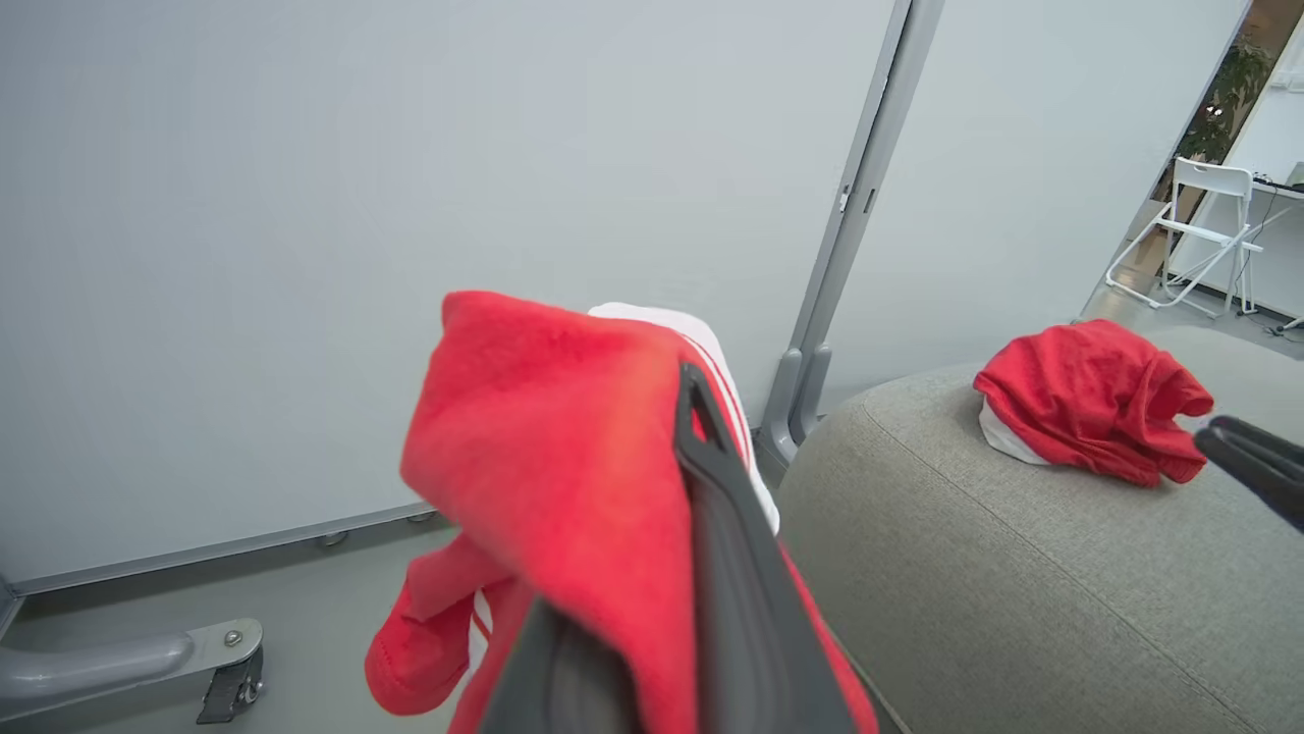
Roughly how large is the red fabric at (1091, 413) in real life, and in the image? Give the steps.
True size ~ 12.6 cm
Edges: (1078, 466), (1114, 323)
Apparent size = sqrt((1114 - 1078)**2 + (466 - 323)**2) = 147 px
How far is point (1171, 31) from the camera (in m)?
0.841
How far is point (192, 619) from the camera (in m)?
0.509
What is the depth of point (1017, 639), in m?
0.347
